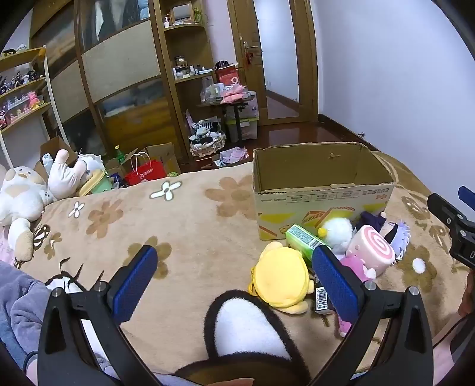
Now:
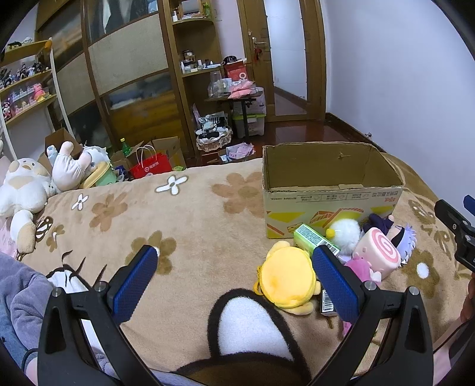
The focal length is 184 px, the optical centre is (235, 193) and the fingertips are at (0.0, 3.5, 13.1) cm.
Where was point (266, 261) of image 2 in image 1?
[259, 262]
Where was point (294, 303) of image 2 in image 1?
[288, 302]
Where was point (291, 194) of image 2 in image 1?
[281, 195]
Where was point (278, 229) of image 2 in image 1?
[270, 231]
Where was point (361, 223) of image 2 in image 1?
[353, 221]
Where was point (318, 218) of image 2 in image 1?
[309, 218]
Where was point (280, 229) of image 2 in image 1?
[273, 230]
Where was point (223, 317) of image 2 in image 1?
[219, 319]
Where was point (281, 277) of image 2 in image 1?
[275, 277]
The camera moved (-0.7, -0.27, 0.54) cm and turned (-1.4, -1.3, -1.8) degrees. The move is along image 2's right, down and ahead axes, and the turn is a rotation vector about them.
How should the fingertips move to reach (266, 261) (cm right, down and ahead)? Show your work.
Same point in image 1: (259, 262)
Lens distortion: small
Corrected for the turn = (259, 262) rotated by (1.4, 1.3, 1.8) degrees = (261, 258)
Disparity in x = 261 - 266 = -5 px, too small to triangulate
Depth by eye ~ 24.5 cm
Right of the camera ~ 4.4 cm
Down from the camera ~ 9.5 cm
Offset = (right, down, depth) - fingertips = (4.4, 9.5, 24.5) - (0.0, 3.5, 13.1) = (4.4, 6.0, 11.4) cm
Between the fingers? no
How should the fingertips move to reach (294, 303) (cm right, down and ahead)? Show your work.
Same point in image 1: (288, 302)
Lens distortion: too large to triangulate
Depth by eye ~ 19.1 cm
Right of the camera ~ 7.4 cm
Down from the camera ~ 13.6 cm
Offset = (right, down, depth) - fingertips = (7.4, 13.6, 19.1) - (0.0, 3.5, 13.1) = (7.4, 10.1, 6.0) cm
Between the fingers? no
